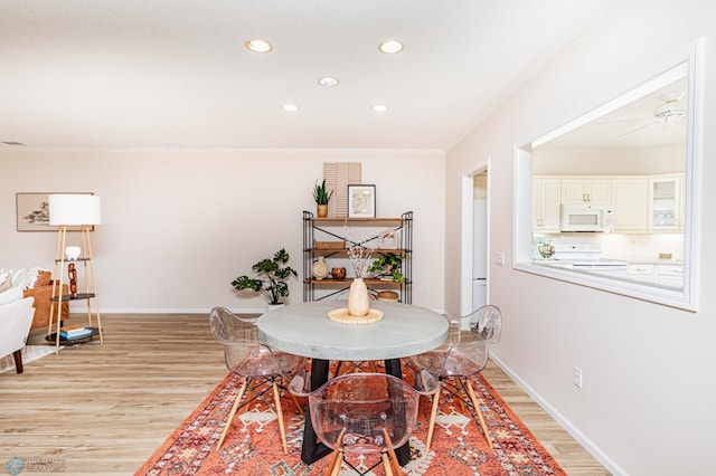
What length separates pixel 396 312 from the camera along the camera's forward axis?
247cm

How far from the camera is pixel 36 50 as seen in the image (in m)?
2.50

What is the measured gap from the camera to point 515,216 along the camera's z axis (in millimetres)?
3047

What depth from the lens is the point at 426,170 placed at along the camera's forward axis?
217 inches

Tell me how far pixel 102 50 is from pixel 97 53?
7cm

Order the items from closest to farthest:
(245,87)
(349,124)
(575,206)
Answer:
(245,87), (349,124), (575,206)

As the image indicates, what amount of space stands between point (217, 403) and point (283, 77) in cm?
259

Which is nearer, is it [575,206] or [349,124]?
[349,124]

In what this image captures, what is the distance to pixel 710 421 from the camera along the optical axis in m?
1.36

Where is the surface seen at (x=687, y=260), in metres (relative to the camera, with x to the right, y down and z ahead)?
(1.32, 0.09, 1.44)

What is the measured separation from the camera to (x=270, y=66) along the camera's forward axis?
2732mm

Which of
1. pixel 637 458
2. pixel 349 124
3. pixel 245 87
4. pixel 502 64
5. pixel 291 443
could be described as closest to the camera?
pixel 637 458

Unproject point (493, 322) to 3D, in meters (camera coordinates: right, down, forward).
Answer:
(0.89, 0.55, 2.36)

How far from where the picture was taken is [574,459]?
2.00 m

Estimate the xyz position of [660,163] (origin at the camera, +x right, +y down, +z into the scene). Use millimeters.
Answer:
(4171, -1025, 4953)

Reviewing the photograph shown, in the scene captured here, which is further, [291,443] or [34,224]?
[34,224]

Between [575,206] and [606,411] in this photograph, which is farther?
[575,206]

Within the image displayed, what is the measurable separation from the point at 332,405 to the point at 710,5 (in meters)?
2.16

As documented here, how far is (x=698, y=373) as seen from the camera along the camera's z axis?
140 cm

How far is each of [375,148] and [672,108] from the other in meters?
3.34

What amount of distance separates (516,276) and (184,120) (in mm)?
3837

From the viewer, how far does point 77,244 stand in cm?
555

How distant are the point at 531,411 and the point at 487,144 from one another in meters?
2.49
